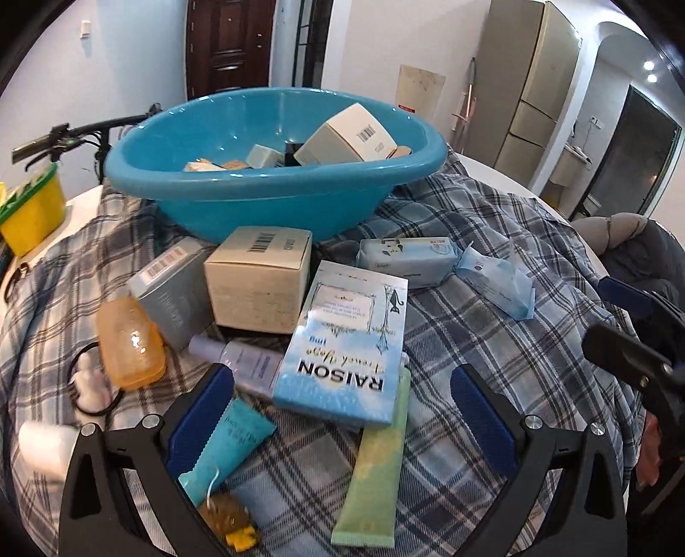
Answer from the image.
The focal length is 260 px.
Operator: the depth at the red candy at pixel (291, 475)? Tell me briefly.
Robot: I can't answer that: there isn't a red candy in the photo.
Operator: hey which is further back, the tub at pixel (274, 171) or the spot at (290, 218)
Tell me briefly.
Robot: That would be the spot at (290, 218).
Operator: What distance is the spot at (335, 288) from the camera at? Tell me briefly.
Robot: Depth: 14.7 cm.
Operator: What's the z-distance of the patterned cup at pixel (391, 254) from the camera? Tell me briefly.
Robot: This image doesn't seem to have a patterned cup in it.
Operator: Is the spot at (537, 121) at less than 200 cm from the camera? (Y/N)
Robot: Y
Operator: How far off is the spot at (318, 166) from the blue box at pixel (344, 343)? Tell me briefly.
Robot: 9.0 cm or so.
